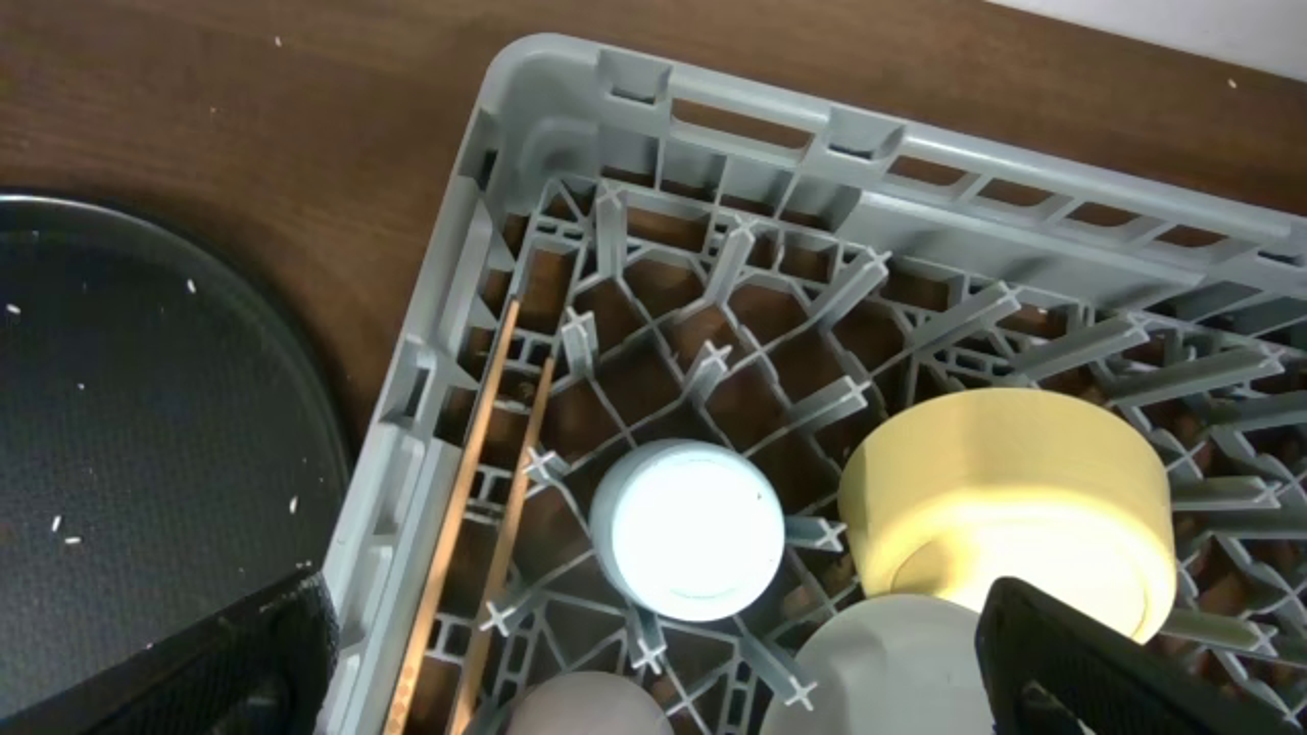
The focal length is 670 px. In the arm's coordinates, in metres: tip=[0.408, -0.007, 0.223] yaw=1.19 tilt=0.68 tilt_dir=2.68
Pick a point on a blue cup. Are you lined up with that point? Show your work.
Blue cup: pixel (687, 533)
Going straight down, the gripper lands at: (623, 568)
Gap right in the picture ≈ 0.020 m
Gap up in the picture ≈ 0.011 m
Picture right, in the arm's axes = (cos(yaw), sin(yaw)) = (cos(1.19), sin(1.19)) = (0.372, 0.928)
Picture up, in the arm's axes = (-sin(yaw), cos(yaw)) = (-0.928, 0.372)
Move = gap right × picture right + gap up × picture up = 0.020 × (0.372, 0.928) + 0.011 × (-0.928, 0.372) = (-0.003, 0.023) m
Target = tip + move = (0.408, -0.007) + (-0.003, 0.023) = (0.405, 0.016) m
Length of the move = √((-0.003)² + 0.023²) = 0.023 m
Lined up (within 0.02 m)? 0.023 ≥ 0.02, so no
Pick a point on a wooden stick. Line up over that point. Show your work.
Wooden stick: pixel (509, 515)
Going straight down, the gripper lands at: (623, 568)
Gap right in the picture ≈ -0.050 m
Gap up in the picture ≈ 0.019 m
Picture right, in the arm's axes = (cos(yaw), sin(yaw)) = (cos(1.19), sin(1.19)) = (0.372, 0.928)
Picture up, in the arm's axes = (-sin(yaw), cos(yaw)) = (-0.928, 0.372)
Move = gap right × picture right + gap up × picture up = -0.050 × (0.372, 0.928) + 0.019 × (-0.928, 0.372) = (-0.036, -0.039) m
Target = tip + move = (0.408, -0.007) + (-0.036, -0.039) = (0.372, -0.046) m
Length of the move = √((-0.036)² + (-0.039)²) = 0.053 m
Lined up before moving (within 0.02 m)? 0.053 ≥ 0.02, so no
